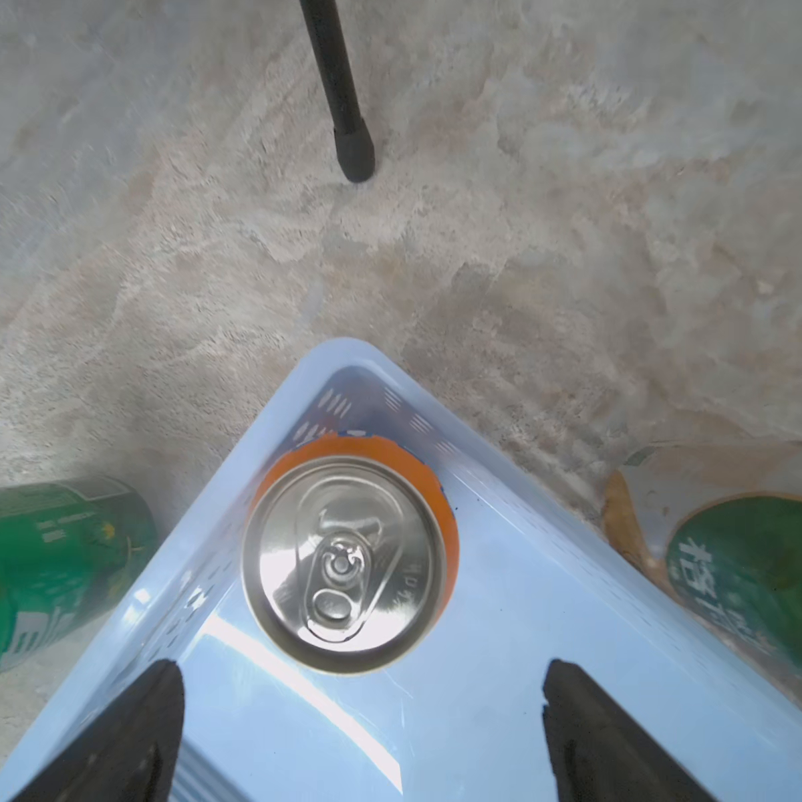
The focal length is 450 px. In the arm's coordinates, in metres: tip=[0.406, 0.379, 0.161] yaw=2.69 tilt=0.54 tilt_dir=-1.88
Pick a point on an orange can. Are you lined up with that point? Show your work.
Orange can: at (343, 561)
Spot straight below the gripper: (374, 630)
Offset right in the image ≈ -0.009 m
Offset up in the image ≈ 0.017 m
Image right, in the arm's axes = (cos(yaw), sin(yaw)) = (cos(2.69), sin(2.69)) = (-0.900, 0.436)
Image up, in the arm's axes = (-sin(yaw), cos(yaw)) = (-0.436, -0.900)
Move = offset right · image right + offset up · image up = -0.009 · (-0.900, 0.436) + 0.017 · (-0.436, -0.900) = (0.001, -0.019) m
New position = tip + move = (0.406, 0.379) + (0.001, -0.019) = (0.407, 0.360) m
Distance to move = √(0.001² + (-0.019)²) = 0.019 m
Lined up (within 0.02 m)? 0.019 < 0.02, so yes
